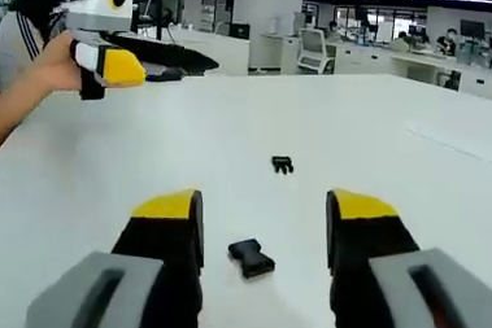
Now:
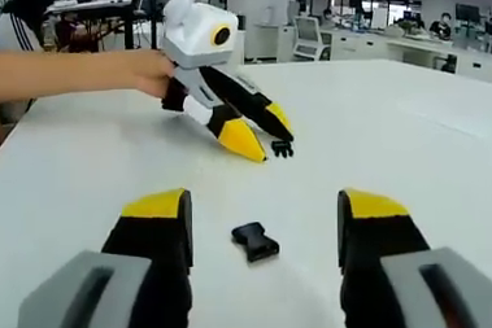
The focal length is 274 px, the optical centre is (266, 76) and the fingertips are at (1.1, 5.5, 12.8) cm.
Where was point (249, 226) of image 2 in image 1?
[246, 242]
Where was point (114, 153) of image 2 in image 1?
[119, 159]
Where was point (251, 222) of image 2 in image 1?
[248, 238]
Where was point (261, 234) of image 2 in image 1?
[257, 250]
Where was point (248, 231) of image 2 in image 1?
[245, 247]
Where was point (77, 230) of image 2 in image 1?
[79, 237]
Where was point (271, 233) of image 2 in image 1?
[266, 250]
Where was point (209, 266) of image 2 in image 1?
[206, 280]
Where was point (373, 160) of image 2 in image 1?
[372, 178]
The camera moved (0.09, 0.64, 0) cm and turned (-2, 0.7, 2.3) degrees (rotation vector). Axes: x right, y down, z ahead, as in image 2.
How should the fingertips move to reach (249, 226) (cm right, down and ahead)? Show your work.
Match in image 1: (246, 242)
Lens distortion: too large to triangulate
Depth by eye ≈ 16.5 cm
Right of the camera ≈ -1.1 cm
Down from the camera ≈ 10.2 cm
From the fingertips = (right, down, depth) − fingertips = (-1.1, 10.2, 16.5) − (1.1, 5.5, 12.8) = (-2.2, 4.7, 3.7) cm
Between the fingers? no
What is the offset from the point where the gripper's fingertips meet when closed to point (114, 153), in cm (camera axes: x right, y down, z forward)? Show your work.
Match in image 1: (119, 159)
Lens distortion: too large to triangulate
Depth by eye ≈ 25.3 cm
Right of the camera ≈ -16.3 cm
Down from the camera ≈ 8.3 cm
From the fingertips = (right, down, depth) − fingertips = (-16.3, 8.3, 25.3) − (1.1, 5.5, 12.8) = (-17.4, 2.8, 12.5) cm
Between the fingers? no
